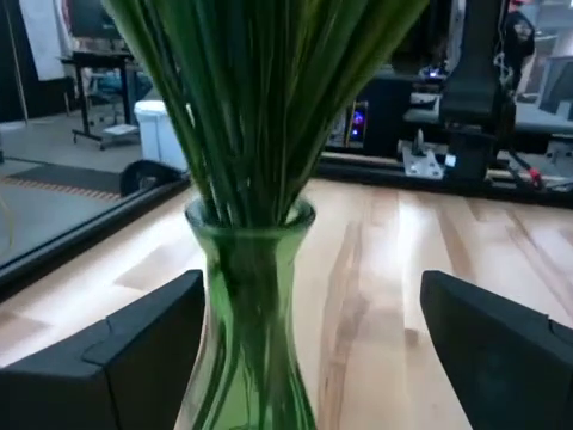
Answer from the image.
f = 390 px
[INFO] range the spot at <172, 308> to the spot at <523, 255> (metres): 0.391
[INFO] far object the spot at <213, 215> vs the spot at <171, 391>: spot at <213, 215>
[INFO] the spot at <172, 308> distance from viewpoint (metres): 0.081
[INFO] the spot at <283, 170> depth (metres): 0.096
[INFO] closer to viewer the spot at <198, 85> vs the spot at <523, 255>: spot at <198, 85>
